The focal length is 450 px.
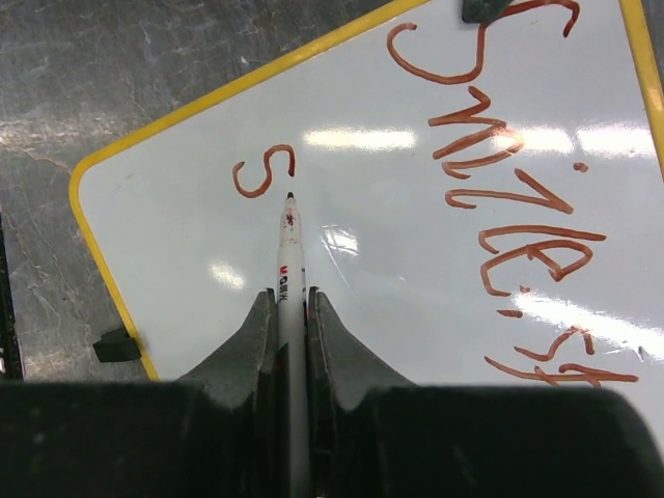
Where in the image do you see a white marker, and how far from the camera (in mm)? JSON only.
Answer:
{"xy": [288, 244], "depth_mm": 162}

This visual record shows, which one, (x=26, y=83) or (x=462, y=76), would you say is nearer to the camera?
(x=462, y=76)

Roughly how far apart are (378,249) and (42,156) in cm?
21.2

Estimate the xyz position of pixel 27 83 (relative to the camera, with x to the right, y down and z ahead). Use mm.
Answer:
(-184, -100, 257)

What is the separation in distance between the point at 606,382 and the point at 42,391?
231 millimetres

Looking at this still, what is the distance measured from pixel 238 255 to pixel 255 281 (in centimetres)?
1.6

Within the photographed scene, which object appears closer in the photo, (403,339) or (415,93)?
(415,93)

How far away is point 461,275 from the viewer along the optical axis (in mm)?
209

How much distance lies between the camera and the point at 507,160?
192 mm

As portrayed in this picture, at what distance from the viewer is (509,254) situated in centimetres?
20.2

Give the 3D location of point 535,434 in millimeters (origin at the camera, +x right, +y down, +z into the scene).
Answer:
(15, 13, 33)

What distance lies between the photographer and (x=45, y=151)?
0.858 feet

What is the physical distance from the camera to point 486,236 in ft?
0.66

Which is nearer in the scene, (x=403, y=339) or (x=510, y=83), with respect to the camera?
(x=510, y=83)

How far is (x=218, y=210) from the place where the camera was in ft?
0.75

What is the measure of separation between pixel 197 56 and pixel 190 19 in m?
0.03

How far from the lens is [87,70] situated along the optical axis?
271 mm

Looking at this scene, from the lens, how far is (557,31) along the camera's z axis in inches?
6.92
